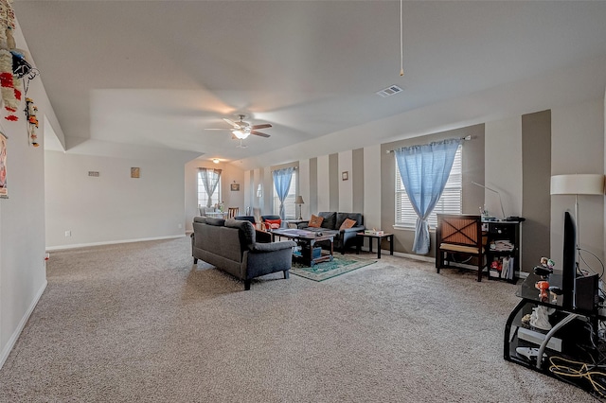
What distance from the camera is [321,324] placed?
2555 millimetres

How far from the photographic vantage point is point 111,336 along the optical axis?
2369 mm

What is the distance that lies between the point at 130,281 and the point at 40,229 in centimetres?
127

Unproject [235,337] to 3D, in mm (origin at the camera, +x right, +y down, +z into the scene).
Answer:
(-590, 1183, 2334)

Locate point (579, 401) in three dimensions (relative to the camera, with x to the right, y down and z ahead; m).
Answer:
(1.65, 1.20, 1.60)

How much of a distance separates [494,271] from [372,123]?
10.5ft

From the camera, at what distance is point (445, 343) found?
2.23 meters

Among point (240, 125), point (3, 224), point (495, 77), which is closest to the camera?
point (3, 224)

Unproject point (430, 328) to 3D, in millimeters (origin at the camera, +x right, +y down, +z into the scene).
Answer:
(1186, 1186, 2496)

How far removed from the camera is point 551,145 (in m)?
3.79

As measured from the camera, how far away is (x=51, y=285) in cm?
374

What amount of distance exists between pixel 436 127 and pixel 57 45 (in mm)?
5255

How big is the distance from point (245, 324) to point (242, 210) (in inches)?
345

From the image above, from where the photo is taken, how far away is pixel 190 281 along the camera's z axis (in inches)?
154

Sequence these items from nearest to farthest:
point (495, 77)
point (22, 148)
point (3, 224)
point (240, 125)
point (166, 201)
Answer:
1. point (3, 224)
2. point (22, 148)
3. point (495, 77)
4. point (240, 125)
5. point (166, 201)

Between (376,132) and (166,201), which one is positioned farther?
(166,201)

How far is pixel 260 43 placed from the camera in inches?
101

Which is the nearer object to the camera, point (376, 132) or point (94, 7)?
point (94, 7)

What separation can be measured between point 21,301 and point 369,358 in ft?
10.5

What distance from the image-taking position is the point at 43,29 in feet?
7.79

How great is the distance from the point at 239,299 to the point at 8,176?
2.39 meters

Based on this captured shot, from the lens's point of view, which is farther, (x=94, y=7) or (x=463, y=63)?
(x=463, y=63)

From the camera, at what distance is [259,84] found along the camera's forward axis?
3.42m
